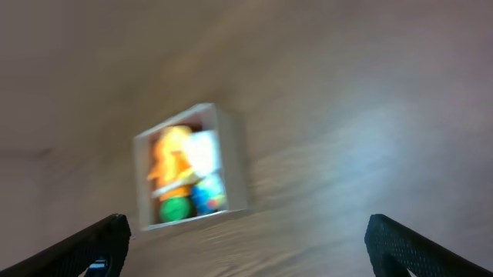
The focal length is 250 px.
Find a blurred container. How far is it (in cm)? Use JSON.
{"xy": [233, 161], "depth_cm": 46.1}
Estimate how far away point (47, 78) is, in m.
0.630
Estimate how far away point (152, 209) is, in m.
0.494
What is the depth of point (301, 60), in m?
0.454
